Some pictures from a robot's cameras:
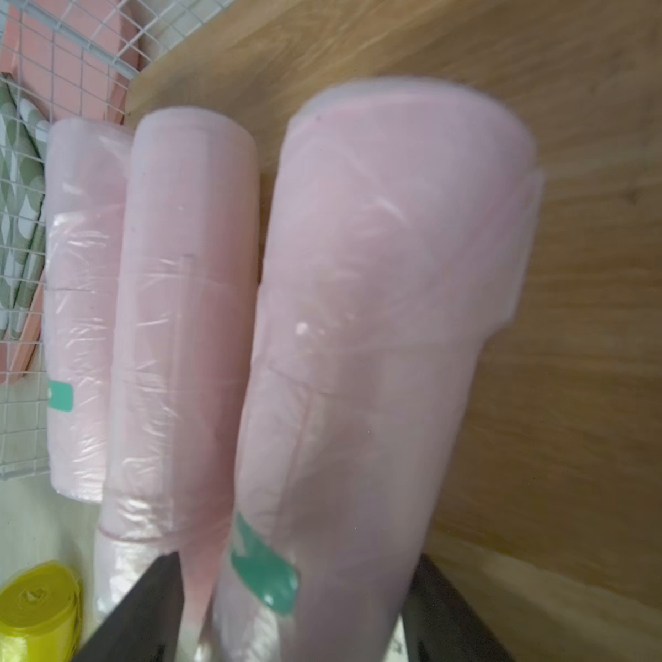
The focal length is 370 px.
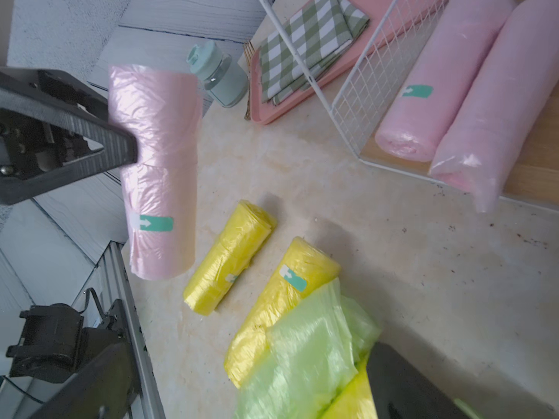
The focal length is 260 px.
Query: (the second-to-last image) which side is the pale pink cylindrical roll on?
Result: left
